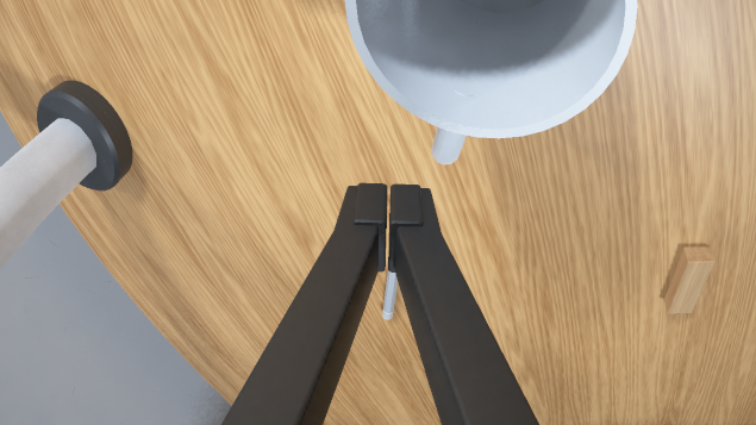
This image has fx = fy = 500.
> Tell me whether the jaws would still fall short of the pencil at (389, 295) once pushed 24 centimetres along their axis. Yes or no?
no
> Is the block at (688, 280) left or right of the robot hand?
right
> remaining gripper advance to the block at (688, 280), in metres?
about 0.068 metres
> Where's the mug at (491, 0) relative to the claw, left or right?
right
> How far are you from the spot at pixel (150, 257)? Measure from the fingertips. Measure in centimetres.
about 35.3 centimetres
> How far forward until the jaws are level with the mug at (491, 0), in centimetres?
about 10.4 centimetres
